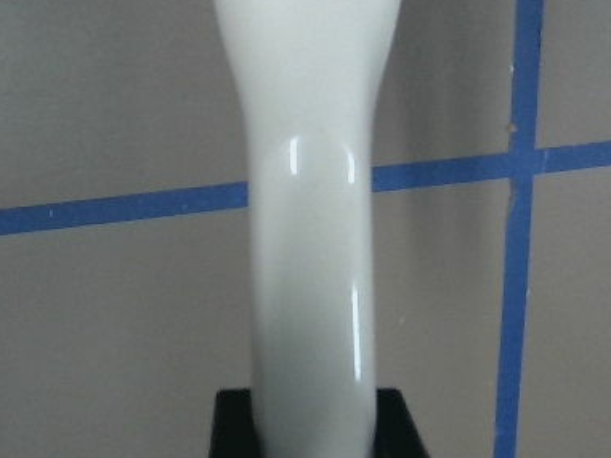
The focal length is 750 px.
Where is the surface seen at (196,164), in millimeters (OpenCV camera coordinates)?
(-39, -23, 262)

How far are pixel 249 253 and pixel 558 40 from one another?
0.444 ft

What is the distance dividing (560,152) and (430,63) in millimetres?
63

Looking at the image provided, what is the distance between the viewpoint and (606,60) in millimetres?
273

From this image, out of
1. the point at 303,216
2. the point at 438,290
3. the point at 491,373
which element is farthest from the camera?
the point at 491,373

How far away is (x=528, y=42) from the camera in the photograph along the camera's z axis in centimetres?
26.5

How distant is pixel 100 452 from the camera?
0.999 ft

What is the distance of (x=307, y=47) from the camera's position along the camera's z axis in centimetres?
13.4

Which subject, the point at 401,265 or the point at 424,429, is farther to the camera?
the point at 424,429

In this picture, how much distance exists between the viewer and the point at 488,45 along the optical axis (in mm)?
263

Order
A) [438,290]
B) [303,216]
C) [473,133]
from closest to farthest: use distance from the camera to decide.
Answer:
[303,216], [473,133], [438,290]

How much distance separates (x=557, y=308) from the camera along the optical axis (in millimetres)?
313

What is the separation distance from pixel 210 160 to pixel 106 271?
5.7 cm

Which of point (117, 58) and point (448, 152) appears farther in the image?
point (448, 152)

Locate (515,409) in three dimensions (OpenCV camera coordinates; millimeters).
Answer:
(89, 76, 330)

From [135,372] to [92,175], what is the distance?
0.083 m

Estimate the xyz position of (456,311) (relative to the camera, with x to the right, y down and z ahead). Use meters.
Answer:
(0.060, 0.033, 0.305)

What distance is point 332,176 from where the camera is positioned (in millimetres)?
139

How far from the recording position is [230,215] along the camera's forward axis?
0.273 metres

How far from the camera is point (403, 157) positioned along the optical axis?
27.5cm

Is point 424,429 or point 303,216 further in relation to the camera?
point 424,429

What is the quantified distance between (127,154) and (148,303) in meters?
0.060

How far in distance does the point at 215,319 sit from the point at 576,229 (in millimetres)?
145
